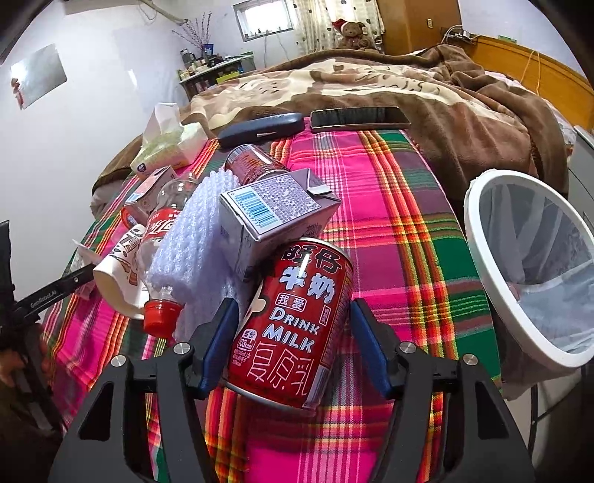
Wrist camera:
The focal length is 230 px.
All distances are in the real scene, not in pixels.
The distance of pixel (x=299, y=126) from pixel (x=230, y=229) is about 26.4 centimetres.
Of pixel (x=434, y=138) and pixel (x=289, y=301), the one in front from the camera's view is pixel (x=289, y=301).
Taking depth into account, pixel (x=213, y=304) and pixel (x=289, y=301) are 4.9 centimetres apart.
Comparing pixel (x=459, y=294) and pixel (x=355, y=399), the more distant object is pixel (x=459, y=294).
In this photo, of pixel (x=299, y=126) and pixel (x=230, y=229), the more distant one is pixel (x=299, y=126).
The estimated distance from pixel (x=459, y=294) to pixel (x=434, y=138) is 47.2 centimetres.
